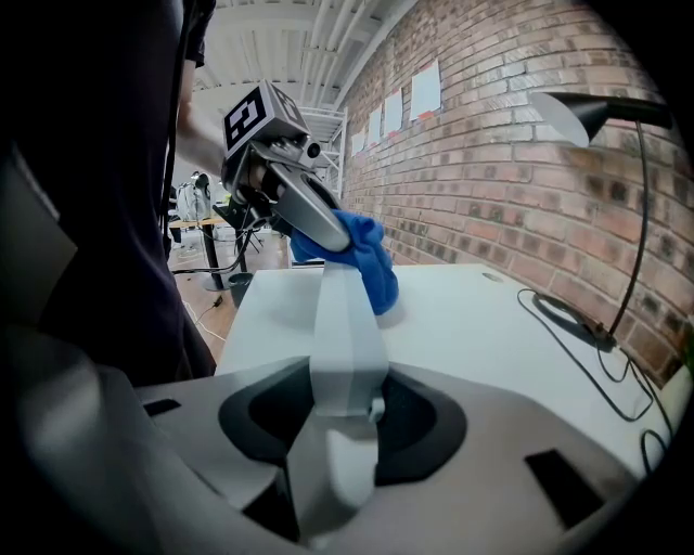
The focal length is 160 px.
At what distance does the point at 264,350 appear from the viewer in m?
0.118

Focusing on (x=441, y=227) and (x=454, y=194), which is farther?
(x=441, y=227)

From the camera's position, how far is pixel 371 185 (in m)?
1.094

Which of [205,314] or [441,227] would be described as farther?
[205,314]

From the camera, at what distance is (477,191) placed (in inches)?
15.99

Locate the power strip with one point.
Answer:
(573, 321)

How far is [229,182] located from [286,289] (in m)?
0.141

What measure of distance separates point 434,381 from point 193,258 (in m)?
3.328

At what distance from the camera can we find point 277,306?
175mm

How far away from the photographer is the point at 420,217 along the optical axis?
68.0cm

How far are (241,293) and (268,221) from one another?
1322mm

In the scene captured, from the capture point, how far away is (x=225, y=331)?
1007mm

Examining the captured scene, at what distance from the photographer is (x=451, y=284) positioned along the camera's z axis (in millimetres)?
271

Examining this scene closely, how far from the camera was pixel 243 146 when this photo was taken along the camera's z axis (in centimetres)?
10.7

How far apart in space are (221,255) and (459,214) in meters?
3.090

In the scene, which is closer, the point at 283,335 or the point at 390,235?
the point at 283,335

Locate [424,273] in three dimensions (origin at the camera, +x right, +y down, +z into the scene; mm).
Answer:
(157, -2, 307)

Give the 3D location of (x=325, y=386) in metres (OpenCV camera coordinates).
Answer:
(-0.010, 0.054, 0.070)
